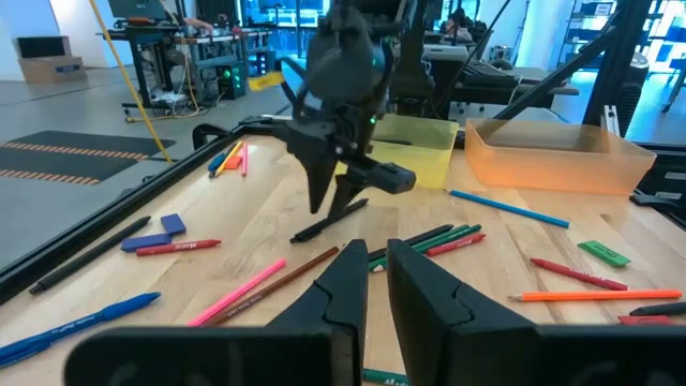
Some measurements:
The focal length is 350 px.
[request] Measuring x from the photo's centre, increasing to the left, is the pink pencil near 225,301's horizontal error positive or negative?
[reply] Positive.
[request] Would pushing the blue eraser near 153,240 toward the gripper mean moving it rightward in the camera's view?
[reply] Yes.
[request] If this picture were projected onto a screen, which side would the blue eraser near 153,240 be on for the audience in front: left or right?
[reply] Left.
